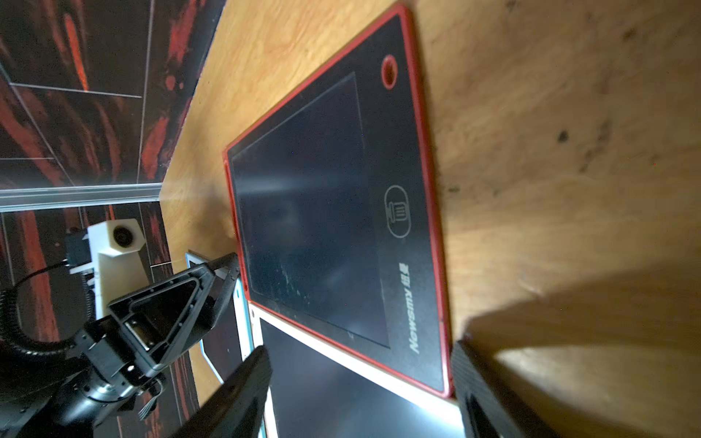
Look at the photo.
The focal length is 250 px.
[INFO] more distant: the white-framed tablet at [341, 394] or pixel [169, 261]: pixel [169, 261]
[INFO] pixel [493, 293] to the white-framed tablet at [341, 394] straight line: 11.6 cm
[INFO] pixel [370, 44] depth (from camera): 10.3 cm
